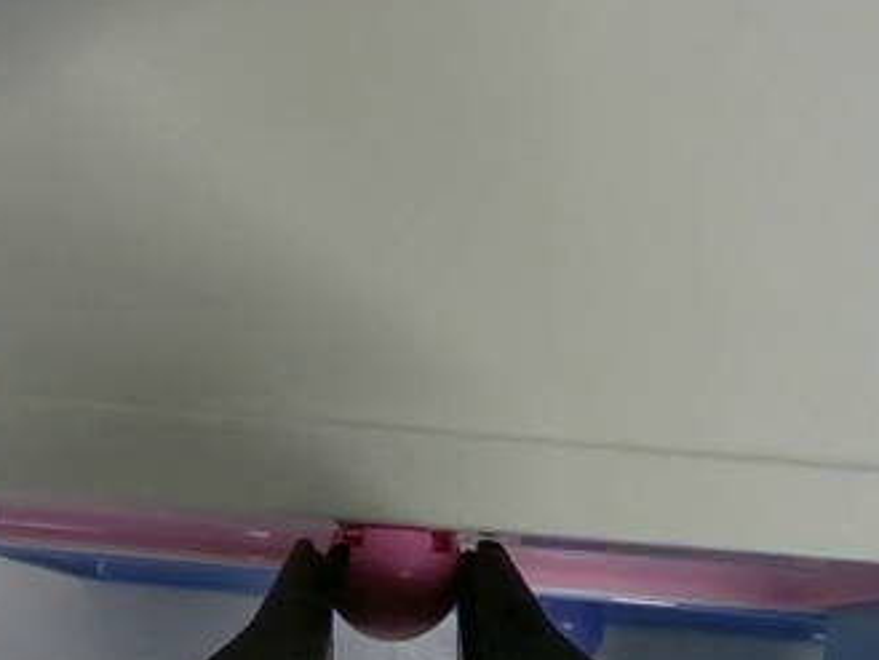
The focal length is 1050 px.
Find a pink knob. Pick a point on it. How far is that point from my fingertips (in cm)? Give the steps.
Where the fingertips would meet: pixel (391, 568), depth: about 14.9 cm
Pink knob: pixel (394, 597), depth: about 12.9 cm
Ahead = object depth - fingertip depth = 12.9 - 14.9 = -2.0 cm
Right of the fingertips: about 0.1 cm
Down from the fingertips: about 0.1 cm
Distance = sqrt(ahead^2 + right^2 + down^2) = sqrt((-2.0)^2 + 0.1^2 + 0.1^2) = 2.0 cm
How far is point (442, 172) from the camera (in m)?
0.11
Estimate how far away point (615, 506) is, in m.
0.11
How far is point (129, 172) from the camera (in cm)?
11.2
